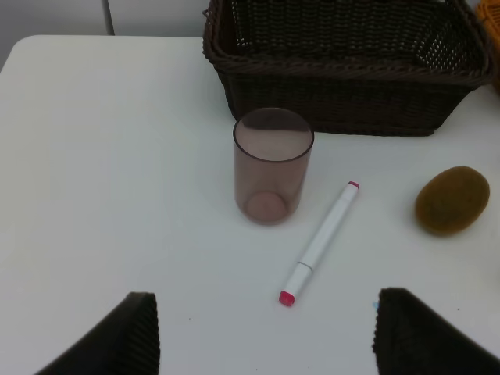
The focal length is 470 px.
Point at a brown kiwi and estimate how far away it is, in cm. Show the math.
Location: (451, 200)
Edges: (424, 229), (480, 173)
Span in the image = sqrt((480 - 424)^2 + (229 - 173)^2) = 79 px
Actual span ≈ 7.6 cm
Depth = focal length * actual span / span in the image = 470 * 7.6 / 79 = 45.2 cm
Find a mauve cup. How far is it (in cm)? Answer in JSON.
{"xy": [273, 165], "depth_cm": 39.5}
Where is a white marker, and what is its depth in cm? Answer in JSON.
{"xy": [322, 242], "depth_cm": 45.2}
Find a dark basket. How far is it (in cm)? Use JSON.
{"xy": [344, 74], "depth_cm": 47.9}
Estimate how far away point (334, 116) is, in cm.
54.6
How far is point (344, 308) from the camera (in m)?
0.42
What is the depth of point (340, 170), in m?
0.53
